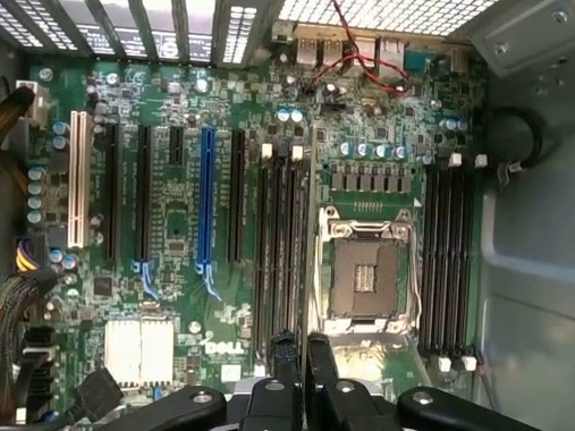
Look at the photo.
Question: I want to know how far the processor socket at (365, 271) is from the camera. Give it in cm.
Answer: 32.6 cm

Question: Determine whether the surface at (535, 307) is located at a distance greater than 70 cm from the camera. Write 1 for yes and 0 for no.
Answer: 0

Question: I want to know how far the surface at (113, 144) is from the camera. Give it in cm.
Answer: 28.2 cm

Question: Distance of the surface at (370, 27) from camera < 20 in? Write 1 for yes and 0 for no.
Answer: 1

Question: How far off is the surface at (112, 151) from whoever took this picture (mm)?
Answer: 283 mm

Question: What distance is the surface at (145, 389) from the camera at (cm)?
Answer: 29.5 cm

